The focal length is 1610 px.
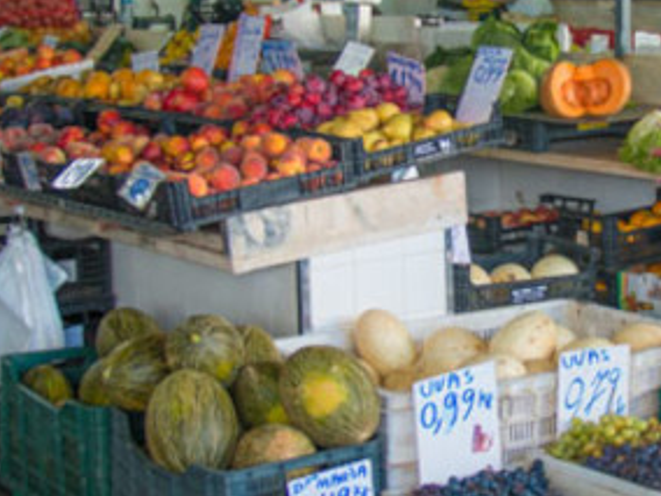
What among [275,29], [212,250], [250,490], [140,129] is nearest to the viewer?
[250,490]

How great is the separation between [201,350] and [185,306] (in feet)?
3.95

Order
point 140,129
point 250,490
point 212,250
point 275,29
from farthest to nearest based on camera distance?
point 275,29 → point 140,129 → point 212,250 → point 250,490

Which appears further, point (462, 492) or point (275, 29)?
point (275, 29)

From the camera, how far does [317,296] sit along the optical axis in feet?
16.9

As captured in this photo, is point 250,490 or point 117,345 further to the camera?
point 117,345

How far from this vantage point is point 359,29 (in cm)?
859

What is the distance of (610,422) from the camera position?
14.0ft

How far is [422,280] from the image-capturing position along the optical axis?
212 inches

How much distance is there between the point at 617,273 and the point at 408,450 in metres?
2.03

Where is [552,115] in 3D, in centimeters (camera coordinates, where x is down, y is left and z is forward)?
(-57, -95, 685)

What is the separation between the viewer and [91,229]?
5.96 metres

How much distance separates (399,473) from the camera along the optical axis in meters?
4.21

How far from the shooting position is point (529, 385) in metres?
4.32

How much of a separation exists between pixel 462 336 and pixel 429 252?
728mm

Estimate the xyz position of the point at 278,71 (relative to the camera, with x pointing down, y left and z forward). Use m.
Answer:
(-0.79, 0.22, 7.38)

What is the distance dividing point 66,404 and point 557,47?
3.82 metres

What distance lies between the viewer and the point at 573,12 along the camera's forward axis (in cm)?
1921

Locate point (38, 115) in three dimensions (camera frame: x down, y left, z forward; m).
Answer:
(-0.60, 1.31, 7.64)

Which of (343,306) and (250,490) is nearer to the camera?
(250,490)

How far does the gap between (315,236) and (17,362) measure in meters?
1.02

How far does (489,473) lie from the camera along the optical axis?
4.17 metres

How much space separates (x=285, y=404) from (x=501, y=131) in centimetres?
203
